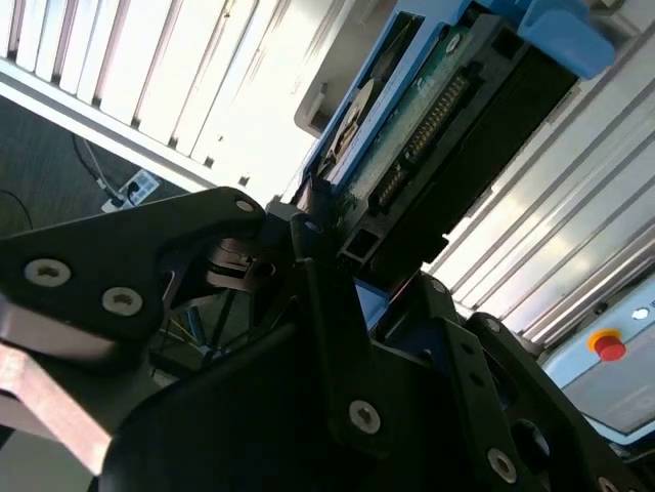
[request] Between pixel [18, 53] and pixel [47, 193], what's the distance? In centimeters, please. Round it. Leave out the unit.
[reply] 122
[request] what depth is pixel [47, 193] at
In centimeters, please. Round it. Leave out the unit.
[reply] 139
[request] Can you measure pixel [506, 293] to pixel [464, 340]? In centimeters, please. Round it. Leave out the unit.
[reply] 43
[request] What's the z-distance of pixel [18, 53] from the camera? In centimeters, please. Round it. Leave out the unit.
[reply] 37
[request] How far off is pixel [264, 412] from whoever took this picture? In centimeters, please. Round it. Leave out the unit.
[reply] 7
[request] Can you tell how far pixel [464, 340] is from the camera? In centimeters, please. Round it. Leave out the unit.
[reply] 10
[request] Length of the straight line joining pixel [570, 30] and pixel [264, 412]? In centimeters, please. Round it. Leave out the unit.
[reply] 10
